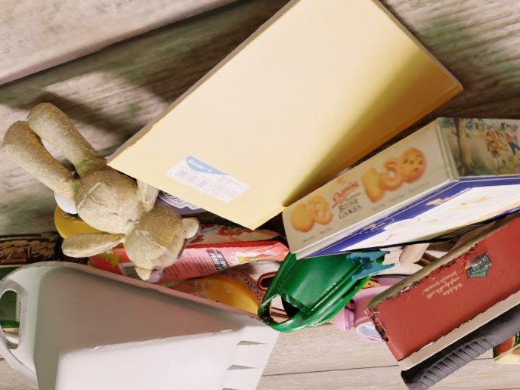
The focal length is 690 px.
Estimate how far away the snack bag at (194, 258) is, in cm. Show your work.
Edge pixels: (100, 269), (276, 233)
True span ≈ 18.2 cm
Apparent span = √((276 - 100)² + (269 - 233)²) = 180 px
Distance from the camera = focal length · true span / apparent span = 690 · 18.2 / 180 = 69.8 cm
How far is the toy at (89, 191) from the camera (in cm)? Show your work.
Edge pixels: (8, 128), (174, 263)
True span ≈ 16.4 cm
Apparent span = √((174 - 8)² + (263 - 128)²) = 214 px
Distance from the camera = focal length · true span / apparent span = 690 · 16.4 / 214 = 52.9 cm
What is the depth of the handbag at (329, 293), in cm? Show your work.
Edge pixels: (258, 315), (388, 252)
True span ≈ 13.7 cm
Apparent span = √((388 - 258)² + (315 - 252)²) = 144 px
Distance from the camera = focal length · true span / apparent span = 690 · 13.7 / 144 = 65.6 cm
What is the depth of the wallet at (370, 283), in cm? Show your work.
Edge pixels: (256, 283), (379, 280)
True span ≈ 14.3 cm
Apparent span = √((379 - 256)² + (283 - 280)²) = 123 px
Distance from the camera = focal length · true span / apparent span = 690 · 14.3 / 123 = 80.2 cm
